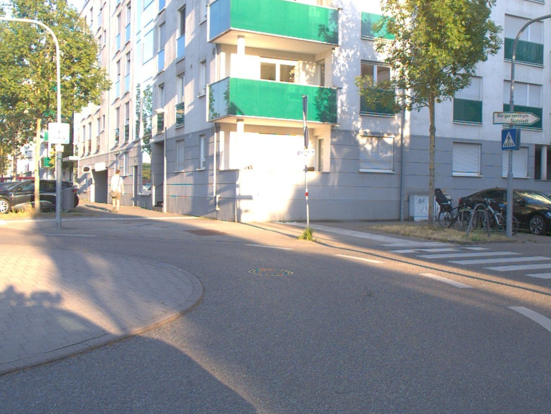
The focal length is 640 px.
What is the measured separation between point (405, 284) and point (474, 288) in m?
1.10

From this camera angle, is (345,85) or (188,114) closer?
(345,85)

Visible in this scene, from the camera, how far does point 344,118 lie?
2468 cm

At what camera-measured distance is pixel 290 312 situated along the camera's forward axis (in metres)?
8.16

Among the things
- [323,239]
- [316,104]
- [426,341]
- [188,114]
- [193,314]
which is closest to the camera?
[426,341]

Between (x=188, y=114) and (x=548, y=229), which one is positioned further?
(x=188, y=114)

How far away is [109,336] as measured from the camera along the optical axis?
6518mm

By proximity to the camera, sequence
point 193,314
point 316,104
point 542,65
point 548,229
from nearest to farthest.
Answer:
1. point 193,314
2. point 548,229
3. point 316,104
4. point 542,65

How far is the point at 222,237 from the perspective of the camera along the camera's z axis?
18.9m

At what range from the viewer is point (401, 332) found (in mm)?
7214

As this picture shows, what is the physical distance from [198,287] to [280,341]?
10.5 ft

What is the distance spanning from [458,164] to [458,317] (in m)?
20.7

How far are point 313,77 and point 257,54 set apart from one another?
252 cm

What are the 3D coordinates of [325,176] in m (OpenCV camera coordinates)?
(1.88, -1.09, 24.32)

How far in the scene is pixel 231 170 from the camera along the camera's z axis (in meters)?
24.2

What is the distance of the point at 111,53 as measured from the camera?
140ft

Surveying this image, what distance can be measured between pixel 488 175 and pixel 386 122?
6.04 metres

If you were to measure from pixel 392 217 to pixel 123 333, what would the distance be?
66.5ft

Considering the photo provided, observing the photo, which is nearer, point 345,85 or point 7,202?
point 345,85

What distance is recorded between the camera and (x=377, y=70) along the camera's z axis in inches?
1007

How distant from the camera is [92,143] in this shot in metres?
48.9

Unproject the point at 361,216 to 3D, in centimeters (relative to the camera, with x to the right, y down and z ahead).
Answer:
(335, 36, 2512)

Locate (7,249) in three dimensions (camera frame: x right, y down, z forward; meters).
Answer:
(-5.94, 0.90, 14.30)
